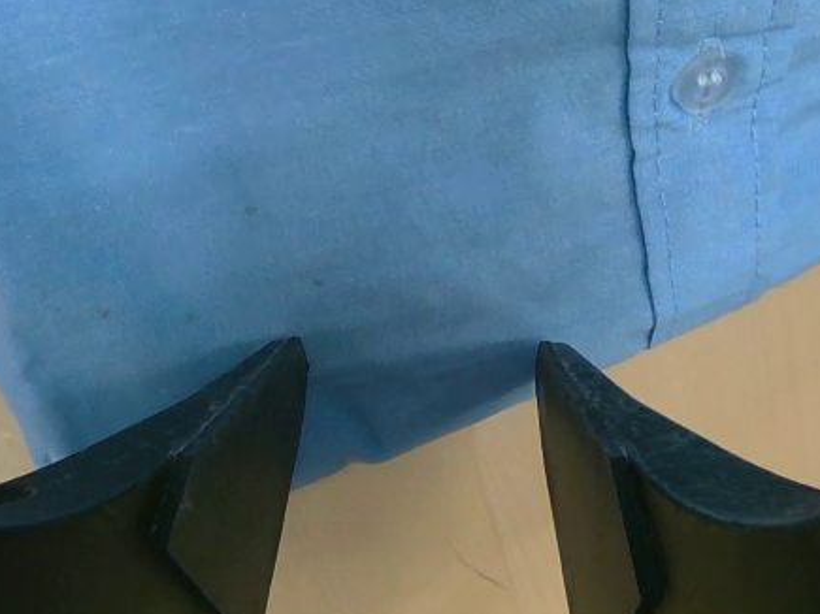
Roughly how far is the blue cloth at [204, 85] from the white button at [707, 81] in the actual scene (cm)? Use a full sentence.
Taking depth into account, the blue cloth at [204, 85] and the white button at [707, 81] are 10 cm apart.
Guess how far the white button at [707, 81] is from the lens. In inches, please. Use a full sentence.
The white button at [707, 81] is at a depth of 6 in.
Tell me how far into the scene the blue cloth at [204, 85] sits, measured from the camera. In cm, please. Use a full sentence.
In this image, the depth of the blue cloth at [204, 85] is roughly 12 cm.
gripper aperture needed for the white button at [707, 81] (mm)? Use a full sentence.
The real width of the white button at [707, 81] is roughly 14 mm.
